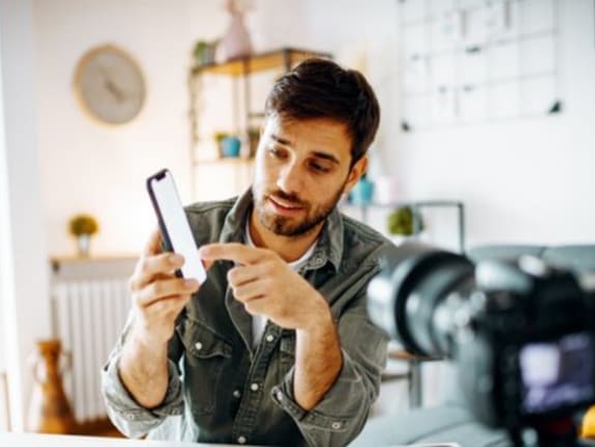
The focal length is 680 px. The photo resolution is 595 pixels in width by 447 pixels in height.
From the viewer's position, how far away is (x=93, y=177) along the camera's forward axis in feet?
10.9

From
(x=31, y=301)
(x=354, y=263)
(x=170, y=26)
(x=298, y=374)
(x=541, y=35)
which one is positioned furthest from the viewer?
(x=170, y=26)

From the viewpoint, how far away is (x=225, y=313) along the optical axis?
1.25 metres

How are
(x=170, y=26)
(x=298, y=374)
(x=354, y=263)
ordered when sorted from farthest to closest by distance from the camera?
(x=170, y=26), (x=354, y=263), (x=298, y=374)

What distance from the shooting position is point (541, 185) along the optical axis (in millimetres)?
2475

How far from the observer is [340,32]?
10.3 feet

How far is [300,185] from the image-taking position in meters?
1.19

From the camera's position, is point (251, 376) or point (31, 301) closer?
point (251, 376)

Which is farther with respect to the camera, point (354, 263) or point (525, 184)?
point (525, 184)

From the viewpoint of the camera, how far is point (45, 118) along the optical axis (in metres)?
3.18

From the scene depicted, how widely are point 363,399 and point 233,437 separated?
27 centimetres

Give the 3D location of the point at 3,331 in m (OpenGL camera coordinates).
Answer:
(-1.26, -0.47, -2.97)

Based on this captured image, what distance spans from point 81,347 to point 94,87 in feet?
4.06

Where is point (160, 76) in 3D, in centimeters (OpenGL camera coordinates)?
(-71, 77, -359)

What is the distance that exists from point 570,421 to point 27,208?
9.11 ft

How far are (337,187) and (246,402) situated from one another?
1.36ft

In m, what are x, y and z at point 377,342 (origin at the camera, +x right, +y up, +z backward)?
(0.14, -0.21, -1.18)

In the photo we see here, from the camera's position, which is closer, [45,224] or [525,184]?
[525,184]

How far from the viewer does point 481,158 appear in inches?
104

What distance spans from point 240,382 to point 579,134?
1700 mm

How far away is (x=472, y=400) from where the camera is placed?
50cm

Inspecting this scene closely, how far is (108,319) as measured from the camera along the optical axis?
3.25 meters

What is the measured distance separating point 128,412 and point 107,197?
7.98 ft
